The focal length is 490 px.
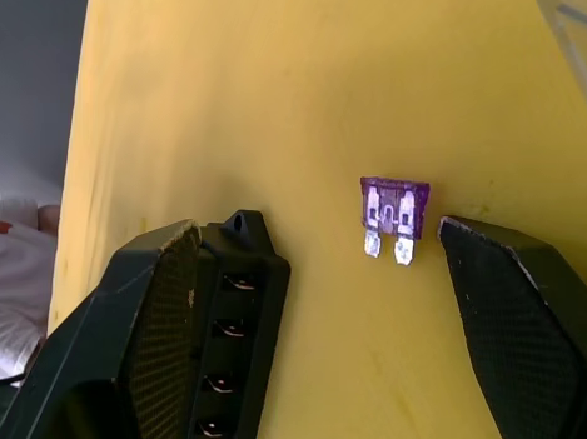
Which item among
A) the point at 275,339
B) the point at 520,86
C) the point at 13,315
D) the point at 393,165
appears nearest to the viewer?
the point at 520,86

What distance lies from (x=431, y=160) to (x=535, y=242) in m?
0.035

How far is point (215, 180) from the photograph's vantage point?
203 millimetres

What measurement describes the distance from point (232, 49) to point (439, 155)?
0.123 m

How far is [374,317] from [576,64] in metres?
0.068

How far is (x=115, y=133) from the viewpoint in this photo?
1.147 feet

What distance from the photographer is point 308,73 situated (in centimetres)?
15.4

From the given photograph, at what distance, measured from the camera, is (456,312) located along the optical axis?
0.100m

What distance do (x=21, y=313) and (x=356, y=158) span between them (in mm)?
1000

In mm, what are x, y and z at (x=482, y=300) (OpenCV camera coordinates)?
(33, 14, 86)

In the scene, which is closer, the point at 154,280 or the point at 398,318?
the point at 154,280

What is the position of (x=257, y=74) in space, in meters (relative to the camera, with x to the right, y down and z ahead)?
(-0.014, -0.055, 0.181)

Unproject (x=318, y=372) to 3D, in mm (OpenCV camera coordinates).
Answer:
(7, 42, 138)

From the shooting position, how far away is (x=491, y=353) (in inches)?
3.29

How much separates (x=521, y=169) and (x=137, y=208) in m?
0.239

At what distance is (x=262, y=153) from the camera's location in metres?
0.174

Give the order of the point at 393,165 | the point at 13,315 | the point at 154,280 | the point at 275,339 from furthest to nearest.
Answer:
the point at 13,315 > the point at 275,339 > the point at 393,165 > the point at 154,280

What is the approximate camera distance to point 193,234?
0.110m

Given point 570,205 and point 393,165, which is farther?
point 393,165

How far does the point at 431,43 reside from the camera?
11.1 centimetres

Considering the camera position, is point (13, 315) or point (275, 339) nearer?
point (275, 339)

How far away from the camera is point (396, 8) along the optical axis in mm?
122

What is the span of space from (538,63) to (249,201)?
0.110 metres
